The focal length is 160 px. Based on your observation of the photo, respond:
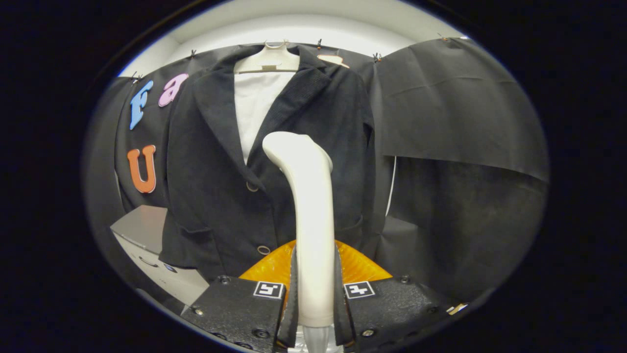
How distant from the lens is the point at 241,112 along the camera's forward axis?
0.199m

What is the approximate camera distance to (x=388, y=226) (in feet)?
2.547

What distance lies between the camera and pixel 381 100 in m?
0.674

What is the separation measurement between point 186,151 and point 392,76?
866 millimetres

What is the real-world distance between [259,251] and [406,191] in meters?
0.713

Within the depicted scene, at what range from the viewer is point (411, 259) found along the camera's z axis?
2.019 feet

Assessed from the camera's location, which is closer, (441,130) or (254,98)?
(254,98)

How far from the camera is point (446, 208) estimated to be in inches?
18.52

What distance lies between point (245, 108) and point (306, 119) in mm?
98

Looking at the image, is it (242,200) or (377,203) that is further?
(377,203)

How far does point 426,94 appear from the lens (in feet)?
1.396

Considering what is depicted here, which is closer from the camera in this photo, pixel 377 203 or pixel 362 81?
pixel 362 81

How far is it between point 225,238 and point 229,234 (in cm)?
1.1

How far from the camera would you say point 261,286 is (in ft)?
0.198

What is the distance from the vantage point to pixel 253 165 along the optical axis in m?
0.204

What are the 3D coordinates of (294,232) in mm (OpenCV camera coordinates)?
(-34, 90, 217)

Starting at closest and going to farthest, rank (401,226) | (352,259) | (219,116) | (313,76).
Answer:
(352,259), (219,116), (313,76), (401,226)

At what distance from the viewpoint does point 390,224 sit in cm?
76.5

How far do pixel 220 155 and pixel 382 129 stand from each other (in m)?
0.732

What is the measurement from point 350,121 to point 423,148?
18.48 inches

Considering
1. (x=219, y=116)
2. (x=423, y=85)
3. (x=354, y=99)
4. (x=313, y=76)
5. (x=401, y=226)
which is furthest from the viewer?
(x=401, y=226)

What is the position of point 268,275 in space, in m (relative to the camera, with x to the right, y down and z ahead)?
(-0.032, 0.071, 0.079)

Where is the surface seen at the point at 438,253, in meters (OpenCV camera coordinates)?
(0.558, 0.399, 0.477)
